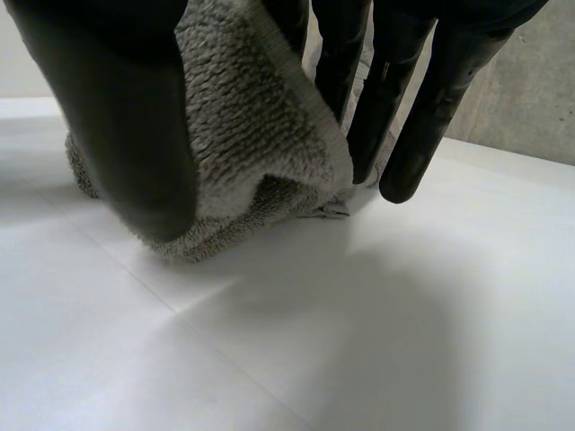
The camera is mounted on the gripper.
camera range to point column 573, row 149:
469 millimeters
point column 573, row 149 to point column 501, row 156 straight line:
88 millimeters
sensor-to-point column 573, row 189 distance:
388 millimeters
